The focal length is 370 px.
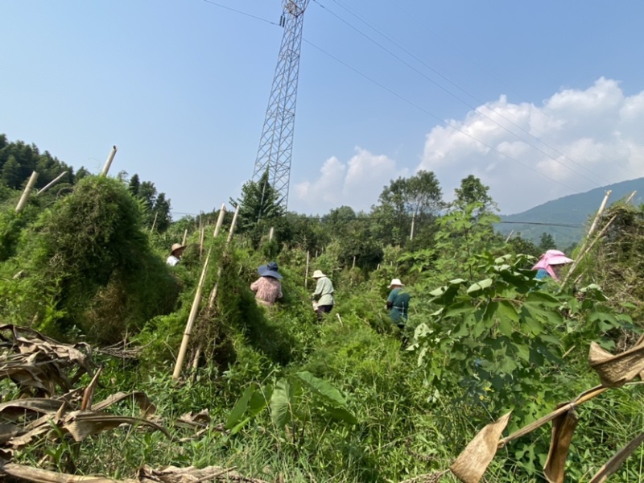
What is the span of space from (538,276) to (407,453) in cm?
287

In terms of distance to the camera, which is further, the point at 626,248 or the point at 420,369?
the point at 626,248

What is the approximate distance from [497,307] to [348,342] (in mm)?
2503

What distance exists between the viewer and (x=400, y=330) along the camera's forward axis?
545 centimetres

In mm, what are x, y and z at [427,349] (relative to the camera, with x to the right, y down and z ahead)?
(705, 721, 2445)

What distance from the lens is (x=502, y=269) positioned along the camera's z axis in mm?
1762

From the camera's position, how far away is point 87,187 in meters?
3.62

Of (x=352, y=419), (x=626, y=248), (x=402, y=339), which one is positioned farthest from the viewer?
(x=402, y=339)

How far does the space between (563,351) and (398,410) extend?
1.20 meters

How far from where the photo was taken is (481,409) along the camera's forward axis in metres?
2.19

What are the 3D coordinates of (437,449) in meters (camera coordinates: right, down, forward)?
(0.69, 1.24, 2.19)

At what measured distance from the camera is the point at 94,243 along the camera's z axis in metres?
3.46

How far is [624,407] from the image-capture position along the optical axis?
215 cm

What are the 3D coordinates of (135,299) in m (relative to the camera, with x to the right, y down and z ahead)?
(-1.98, 0.62, 3.91)

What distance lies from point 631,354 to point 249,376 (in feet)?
9.72

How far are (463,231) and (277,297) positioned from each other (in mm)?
3620

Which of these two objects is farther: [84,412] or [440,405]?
[440,405]

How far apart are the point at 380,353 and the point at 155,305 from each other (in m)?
2.50

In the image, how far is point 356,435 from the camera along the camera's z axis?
244 cm

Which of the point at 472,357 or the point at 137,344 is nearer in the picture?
the point at 472,357

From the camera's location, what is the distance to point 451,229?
9.40 feet

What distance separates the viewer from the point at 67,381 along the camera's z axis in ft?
4.47

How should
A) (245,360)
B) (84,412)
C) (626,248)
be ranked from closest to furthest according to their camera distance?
(84,412)
(245,360)
(626,248)
